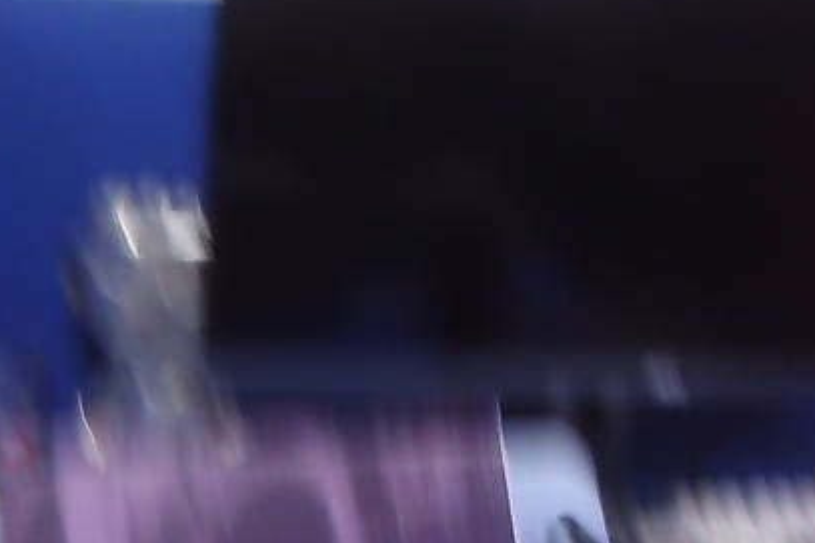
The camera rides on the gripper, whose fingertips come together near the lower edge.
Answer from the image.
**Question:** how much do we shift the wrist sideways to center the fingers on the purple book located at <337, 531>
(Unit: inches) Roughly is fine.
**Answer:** 1 in to the right

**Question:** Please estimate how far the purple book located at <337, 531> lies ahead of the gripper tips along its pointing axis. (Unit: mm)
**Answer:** 106 mm

